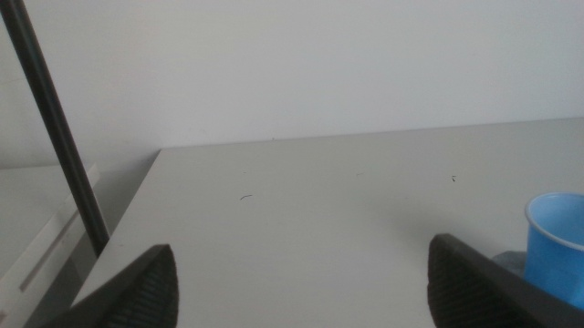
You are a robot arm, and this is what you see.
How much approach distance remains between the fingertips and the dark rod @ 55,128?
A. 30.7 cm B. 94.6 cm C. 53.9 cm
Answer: A. 30.7 cm
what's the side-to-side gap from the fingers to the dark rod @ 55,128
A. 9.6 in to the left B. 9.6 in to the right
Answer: A. 9.6 in to the left
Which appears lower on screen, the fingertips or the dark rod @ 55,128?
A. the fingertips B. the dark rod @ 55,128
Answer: A. the fingertips
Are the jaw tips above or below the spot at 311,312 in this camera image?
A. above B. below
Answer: A. above
